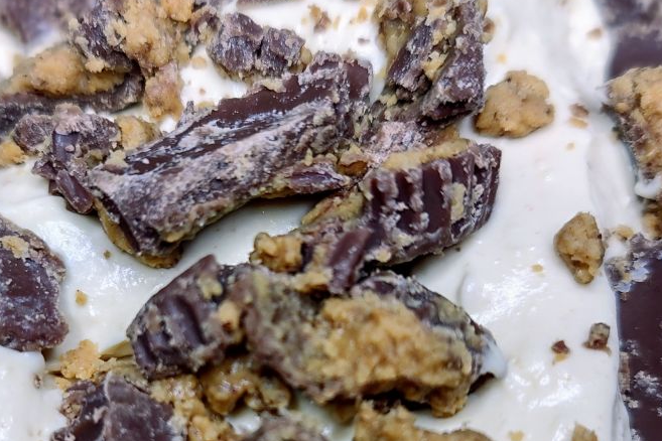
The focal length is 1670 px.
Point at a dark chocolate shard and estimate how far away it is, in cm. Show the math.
Position in the image: (232, 158)
Opposite edges: (106, 224), (368, 88)
Size in pixels = sqrt((368 - 106)^2 + (224 - 88)^2) = 295 px
Physical size ≈ 3.2 cm
Distance = focal length * physical size / size in pixels = 1670 * 3.2 / 295 = 18.1 cm
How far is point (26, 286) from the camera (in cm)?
18.2
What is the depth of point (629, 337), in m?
0.181
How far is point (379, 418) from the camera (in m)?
0.169
